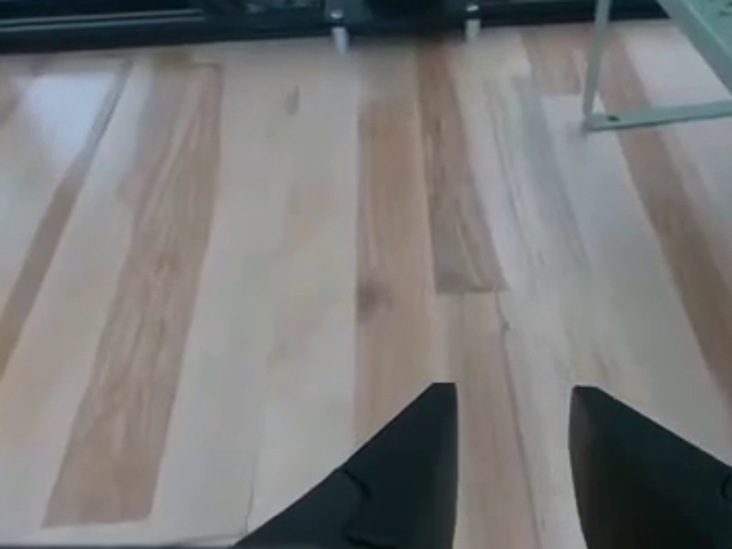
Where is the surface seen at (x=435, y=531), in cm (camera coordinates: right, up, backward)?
(0.8, -2.9, -7.5)

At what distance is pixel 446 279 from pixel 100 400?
186 mm

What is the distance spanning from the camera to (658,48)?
517 millimetres

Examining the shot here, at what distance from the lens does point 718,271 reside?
35.7cm

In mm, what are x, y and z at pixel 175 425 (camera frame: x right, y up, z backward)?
(-89, -72, -332)

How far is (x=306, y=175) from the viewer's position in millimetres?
451

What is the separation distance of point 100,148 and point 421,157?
0.222 metres

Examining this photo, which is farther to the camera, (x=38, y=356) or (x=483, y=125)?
(x=483, y=125)

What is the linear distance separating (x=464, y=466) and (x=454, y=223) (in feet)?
0.522

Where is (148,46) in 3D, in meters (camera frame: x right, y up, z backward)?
(-0.175, 0.185, -0.586)

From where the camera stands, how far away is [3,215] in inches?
17.89

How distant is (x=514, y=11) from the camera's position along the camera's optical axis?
553 millimetres

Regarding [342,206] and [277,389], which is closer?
[277,389]

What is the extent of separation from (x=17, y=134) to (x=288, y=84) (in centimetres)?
19.3

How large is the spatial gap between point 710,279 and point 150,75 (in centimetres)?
43.6

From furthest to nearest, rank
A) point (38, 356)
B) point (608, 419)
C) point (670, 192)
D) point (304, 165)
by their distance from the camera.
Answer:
point (304, 165) → point (670, 192) → point (38, 356) → point (608, 419)

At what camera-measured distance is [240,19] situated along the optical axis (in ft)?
1.863

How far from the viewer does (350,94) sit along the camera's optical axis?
51.2 centimetres

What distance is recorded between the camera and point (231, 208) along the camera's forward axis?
436 millimetres

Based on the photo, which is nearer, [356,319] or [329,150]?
[356,319]

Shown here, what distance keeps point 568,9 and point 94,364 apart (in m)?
0.446

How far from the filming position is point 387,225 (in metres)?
0.411

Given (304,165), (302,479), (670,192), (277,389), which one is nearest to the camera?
(302,479)
